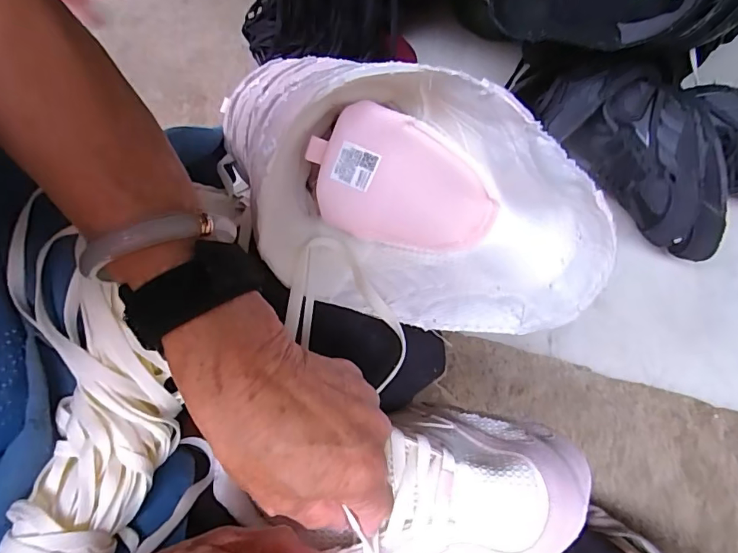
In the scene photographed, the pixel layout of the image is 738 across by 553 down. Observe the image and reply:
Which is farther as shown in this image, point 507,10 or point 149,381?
point 507,10

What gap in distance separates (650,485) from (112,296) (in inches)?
25.80

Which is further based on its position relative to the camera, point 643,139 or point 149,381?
point 643,139

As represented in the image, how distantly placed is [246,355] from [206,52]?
30.14 inches

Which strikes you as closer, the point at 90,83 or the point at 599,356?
the point at 90,83

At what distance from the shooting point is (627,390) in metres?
0.63

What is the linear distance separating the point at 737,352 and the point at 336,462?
0.68 meters

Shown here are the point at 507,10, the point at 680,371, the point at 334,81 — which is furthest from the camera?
the point at 680,371

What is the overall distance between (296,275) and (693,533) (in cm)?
62.6

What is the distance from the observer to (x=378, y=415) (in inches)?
8.76

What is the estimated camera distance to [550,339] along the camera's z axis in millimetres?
638

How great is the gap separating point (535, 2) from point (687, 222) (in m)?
0.32

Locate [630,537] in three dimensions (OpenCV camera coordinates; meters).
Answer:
(0.295, 0.296, 0.526)

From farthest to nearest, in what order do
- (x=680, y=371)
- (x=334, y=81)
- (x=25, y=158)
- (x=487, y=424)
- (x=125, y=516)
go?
(x=680, y=371), (x=487, y=424), (x=125, y=516), (x=334, y=81), (x=25, y=158)

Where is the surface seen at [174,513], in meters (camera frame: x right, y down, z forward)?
(-0.119, 0.145, 0.285)

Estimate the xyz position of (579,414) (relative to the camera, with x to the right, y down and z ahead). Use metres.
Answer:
(0.284, 0.186, 0.627)

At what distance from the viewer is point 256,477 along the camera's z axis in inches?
7.98

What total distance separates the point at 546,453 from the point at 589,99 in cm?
47.5

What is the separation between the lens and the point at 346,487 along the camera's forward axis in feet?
0.67

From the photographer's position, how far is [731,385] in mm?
628

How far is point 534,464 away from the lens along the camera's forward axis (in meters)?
0.28

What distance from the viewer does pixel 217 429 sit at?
0.640 feet

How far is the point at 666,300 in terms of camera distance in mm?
646
